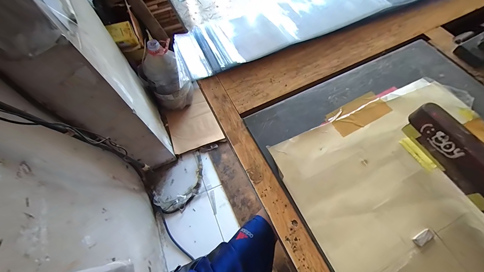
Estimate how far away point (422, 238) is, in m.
0.256
